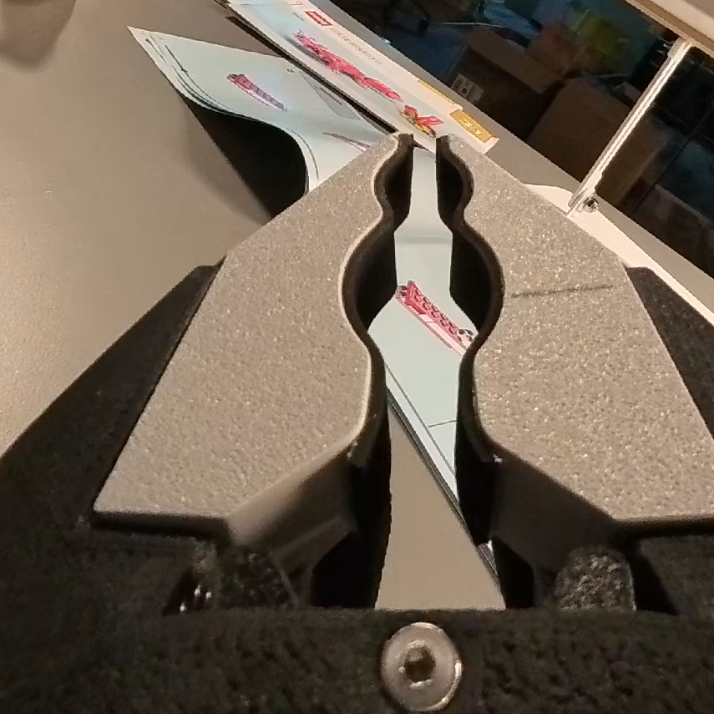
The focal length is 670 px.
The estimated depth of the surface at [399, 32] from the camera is 137.8 inches.
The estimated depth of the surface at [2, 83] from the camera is 10.3 inches.
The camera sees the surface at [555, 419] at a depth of 3.0 inches.
